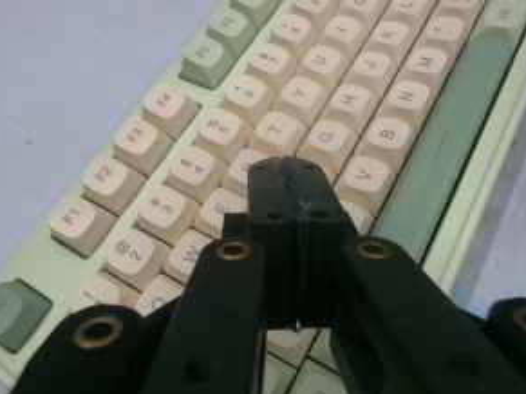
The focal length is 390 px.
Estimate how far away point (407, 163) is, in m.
0.139
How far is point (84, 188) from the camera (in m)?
0.146
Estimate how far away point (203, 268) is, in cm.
7.3
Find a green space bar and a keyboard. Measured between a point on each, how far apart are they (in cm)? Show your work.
Green space bar: at (411, 215), depth: about 12.7 cm
Keyboard: at (378, 87), depth: about 15.2 cm
Difference across the image: about 5.0 cm
Depth difference = 15.2 - 12.7 = 2.5 cm
Distance = sqrt(difference across the image^2 + depth difference^2) = sqrt(5.0^2 + 2.5^2) = 5.6 cm
